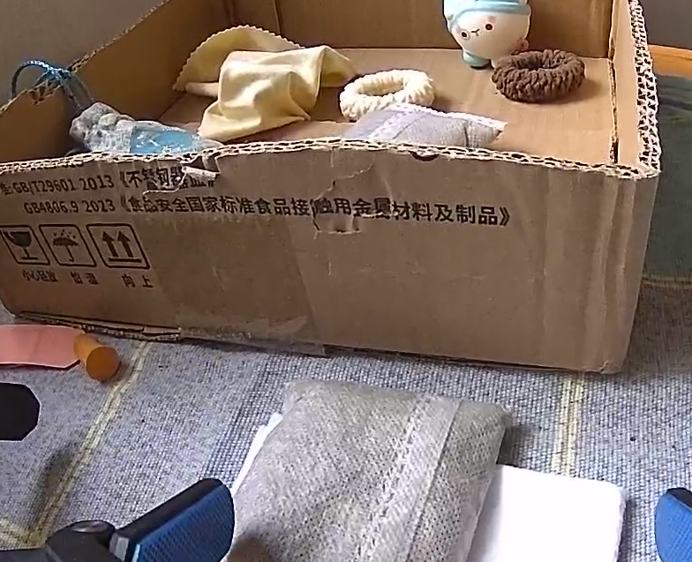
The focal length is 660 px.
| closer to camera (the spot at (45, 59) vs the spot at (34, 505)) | The spot at (34, 505) |
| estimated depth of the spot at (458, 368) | 0.208 meters |
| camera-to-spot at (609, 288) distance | 0.167 meters |
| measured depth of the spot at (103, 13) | 0.543 meters |
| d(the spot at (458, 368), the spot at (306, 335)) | 0.051 meters |
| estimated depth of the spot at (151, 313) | 0.234 meters |
